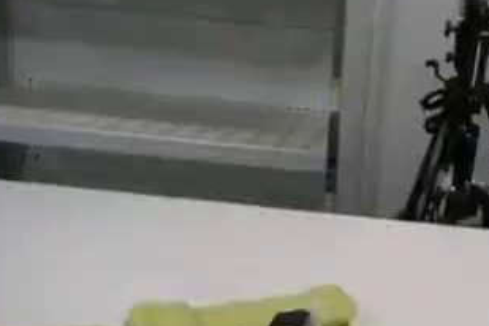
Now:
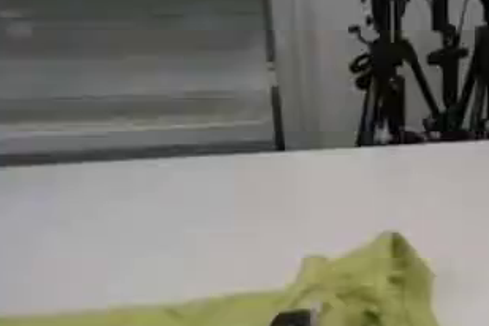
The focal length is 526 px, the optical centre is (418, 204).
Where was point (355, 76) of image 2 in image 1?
[424, 115]
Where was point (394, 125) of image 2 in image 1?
[460, 177]
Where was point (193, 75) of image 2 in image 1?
[257, 86]
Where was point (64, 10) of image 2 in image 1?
[140, 3]
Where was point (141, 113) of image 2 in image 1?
[194, 120]
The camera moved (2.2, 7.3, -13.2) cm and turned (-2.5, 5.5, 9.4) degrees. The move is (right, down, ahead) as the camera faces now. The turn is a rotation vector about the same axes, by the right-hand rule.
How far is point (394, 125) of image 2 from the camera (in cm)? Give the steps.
In image 1: (460, 177)
Lens distortion: small
With the camera's turn undone = (460, 177) rotated by (2.5, -5.5, -9.4) degrees = (403, 152)
Shift in y = 152 − 125 = 27 px
Pixels from centre = 152 − 204 = -52 px
Depth = (focal length × move down − pixels from centre × move ahead) / shift = (526 × 7.3 − (-52) × (-13.2)) / 27 = (3839.8 − 686.4) / 27 = 3153.4 / 27 = 116.8 cm
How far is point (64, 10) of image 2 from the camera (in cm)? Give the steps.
In image 1: (140, 3)
Lens distortion: too large to triangulate
Estimated depth ≈ 132.2 cm
